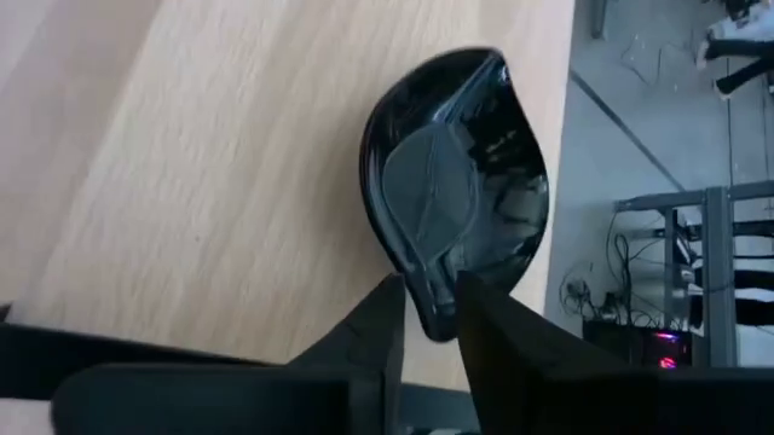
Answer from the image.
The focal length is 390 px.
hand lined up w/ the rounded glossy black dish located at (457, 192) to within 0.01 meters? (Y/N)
N
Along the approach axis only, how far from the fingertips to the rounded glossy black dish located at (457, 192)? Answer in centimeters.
about 3.2 centimeters
